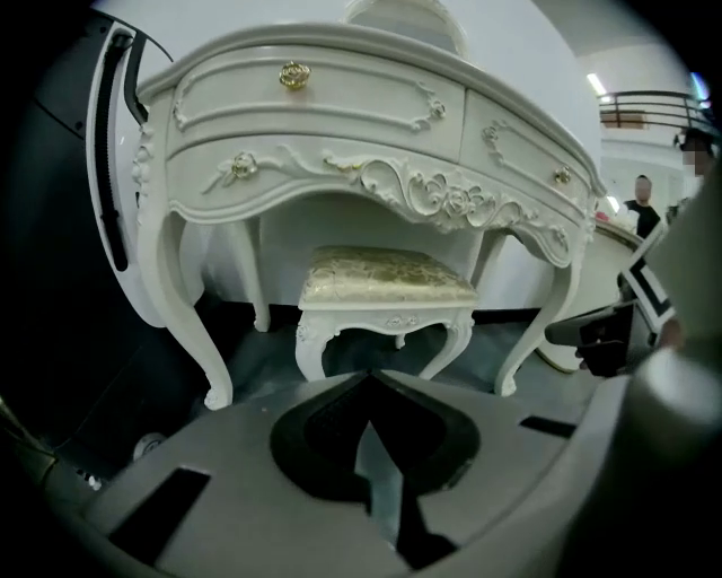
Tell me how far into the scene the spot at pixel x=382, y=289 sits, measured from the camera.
That's 26.5 centimeters.

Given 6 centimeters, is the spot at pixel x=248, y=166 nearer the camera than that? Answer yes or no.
No

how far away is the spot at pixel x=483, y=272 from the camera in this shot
It's roughly 63.1 centimeters from the lens.

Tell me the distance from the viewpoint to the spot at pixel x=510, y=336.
The depth is 82.9 centimeters.

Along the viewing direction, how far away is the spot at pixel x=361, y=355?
Estimated at 65.1 centimeters.

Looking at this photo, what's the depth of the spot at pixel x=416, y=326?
Estimated at 31.9 centimeters.

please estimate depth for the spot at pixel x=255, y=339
It's roughly 63.8 centimeters from the lens.

